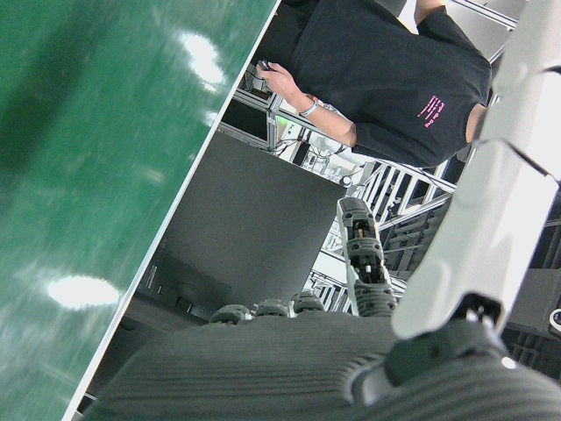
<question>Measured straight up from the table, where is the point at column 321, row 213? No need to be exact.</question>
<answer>About 14 centimetres.</answer>
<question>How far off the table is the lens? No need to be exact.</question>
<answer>About 6 centimetres.</answer>
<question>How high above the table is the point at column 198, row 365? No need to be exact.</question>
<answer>About 6 centimetres.</answer>
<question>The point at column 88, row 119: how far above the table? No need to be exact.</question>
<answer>About 0 centimetres.</answer>
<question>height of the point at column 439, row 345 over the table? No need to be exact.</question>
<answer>About 10 centimetres.</answer>
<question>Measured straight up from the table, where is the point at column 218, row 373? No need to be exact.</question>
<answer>About 7 centimetres.</answer>
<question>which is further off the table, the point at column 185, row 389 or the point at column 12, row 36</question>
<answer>The point at column 185, row 389.</answer>
